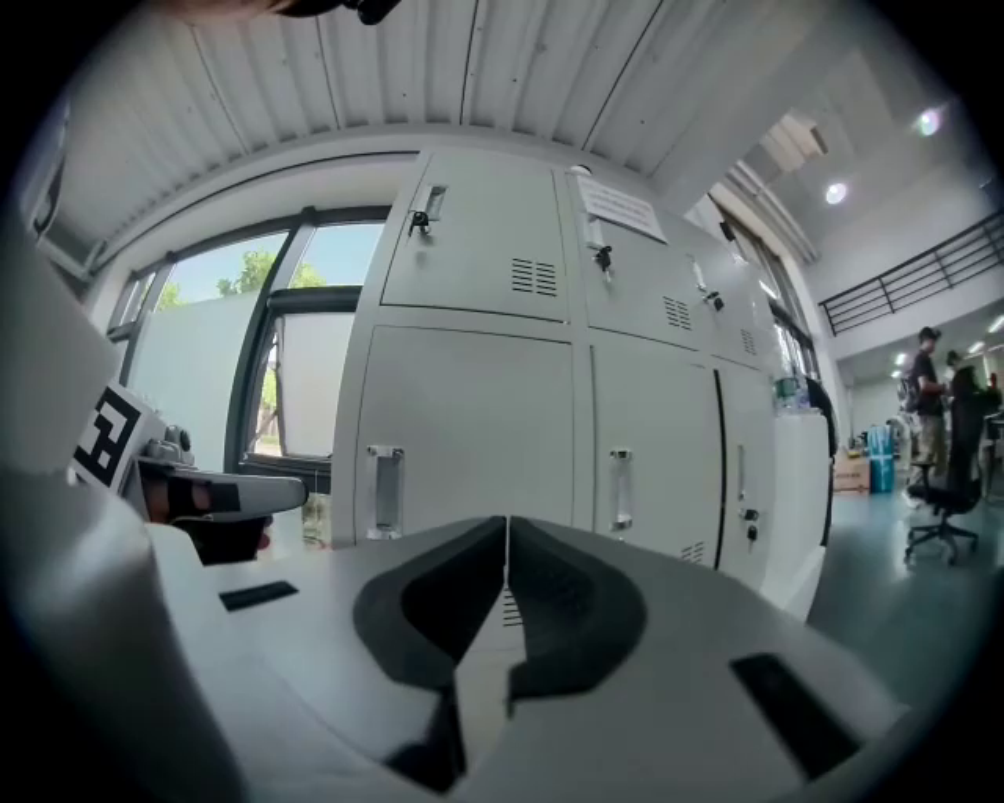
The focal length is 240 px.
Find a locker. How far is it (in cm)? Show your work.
Location: (465, 422)
Opposite edges: (358, 434), (571, 434)
Size in pixels = 571 - 358 = 213 px
True size ≈ 25.5 cm
Depth = focal length × true size / size in pixels = 240 × 25.5 / 213 = 28.7 cm
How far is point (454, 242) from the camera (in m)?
0.311
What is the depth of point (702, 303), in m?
0.405
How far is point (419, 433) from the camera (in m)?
0.257
